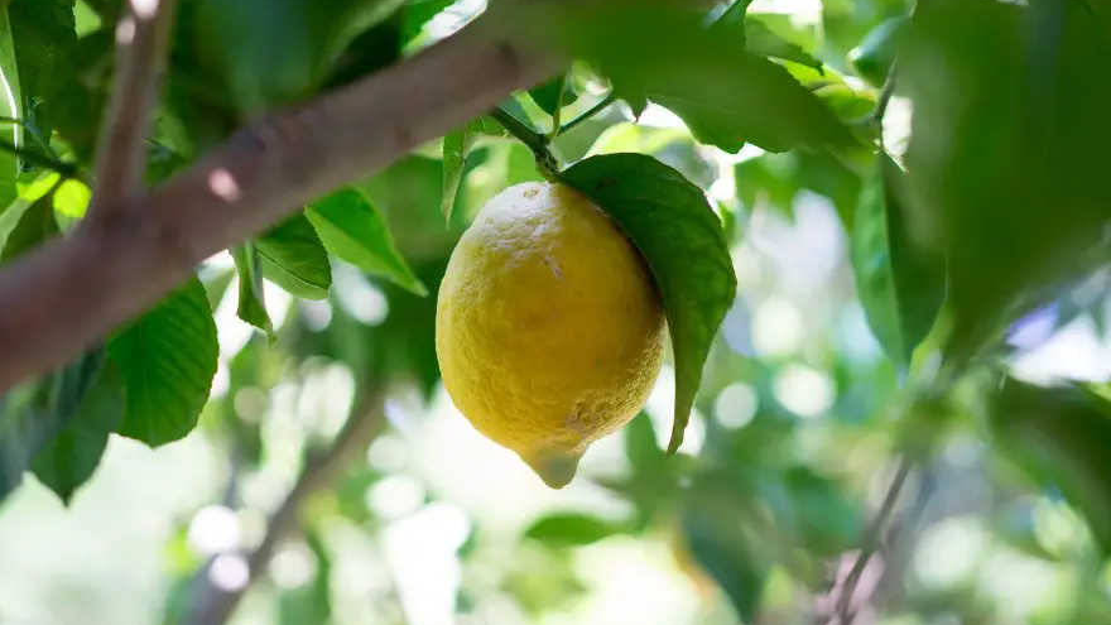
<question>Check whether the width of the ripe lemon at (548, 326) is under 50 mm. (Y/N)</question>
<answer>N</answer>
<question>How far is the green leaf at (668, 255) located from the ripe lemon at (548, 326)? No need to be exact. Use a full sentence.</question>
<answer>The actual distance between the green leaf at (668, 255) and the ripe lemon at (548, 326) is close to 46 mm.</answer>
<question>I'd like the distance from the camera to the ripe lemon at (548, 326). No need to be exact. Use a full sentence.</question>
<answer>The ripe lemon at (548, 326) appears at a camera distance of 586 mm.</answer>
